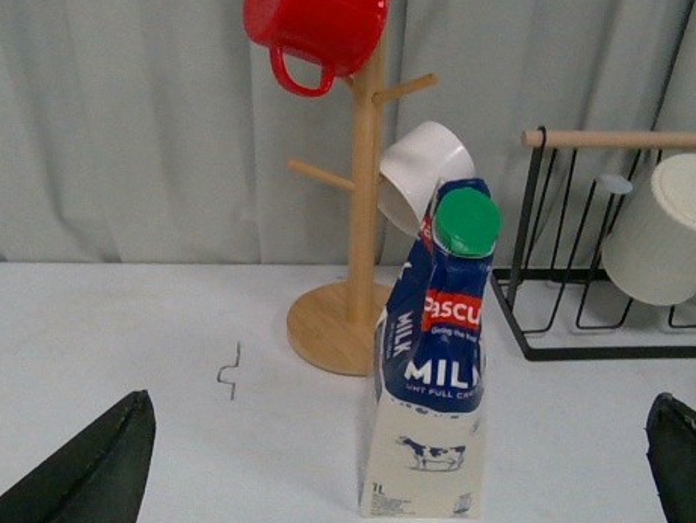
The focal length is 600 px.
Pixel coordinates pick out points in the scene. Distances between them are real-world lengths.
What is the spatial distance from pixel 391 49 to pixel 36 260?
1.402ft

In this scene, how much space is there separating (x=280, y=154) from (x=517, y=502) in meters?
0.342

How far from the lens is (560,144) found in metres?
0.480

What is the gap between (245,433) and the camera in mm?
436

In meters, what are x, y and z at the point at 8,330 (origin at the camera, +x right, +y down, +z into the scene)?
(-0.307, 0.062, 0.534)

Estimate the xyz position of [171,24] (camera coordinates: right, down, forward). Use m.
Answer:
(-0.142, -0.190, 0.483)

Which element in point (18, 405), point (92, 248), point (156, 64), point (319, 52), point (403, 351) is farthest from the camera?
point (92, 248)

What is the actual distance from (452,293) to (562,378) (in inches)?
9.78

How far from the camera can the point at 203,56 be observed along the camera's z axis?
500mm

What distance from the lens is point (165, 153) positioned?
0.545 m

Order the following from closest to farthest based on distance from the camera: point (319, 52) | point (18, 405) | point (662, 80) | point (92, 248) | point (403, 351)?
point (403, 351), point (319, 52), point (18, 405), point (662, 80), point (92, 248)

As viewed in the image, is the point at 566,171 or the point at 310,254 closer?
the point at 566,171

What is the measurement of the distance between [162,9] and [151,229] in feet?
0.705

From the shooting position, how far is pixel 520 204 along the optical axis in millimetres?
599

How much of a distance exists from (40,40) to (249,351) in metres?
0.313

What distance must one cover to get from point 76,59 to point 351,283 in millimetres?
292

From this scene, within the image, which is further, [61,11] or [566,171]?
[566,171]

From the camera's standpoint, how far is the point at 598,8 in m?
0.505

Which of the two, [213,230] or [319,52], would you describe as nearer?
[319,52]

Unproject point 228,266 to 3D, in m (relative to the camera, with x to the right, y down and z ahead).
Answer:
(-0.127, 0.006, 0.640)

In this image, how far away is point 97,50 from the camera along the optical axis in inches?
19.06

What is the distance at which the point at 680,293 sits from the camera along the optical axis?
482mm

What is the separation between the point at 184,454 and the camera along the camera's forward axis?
16.43 inches
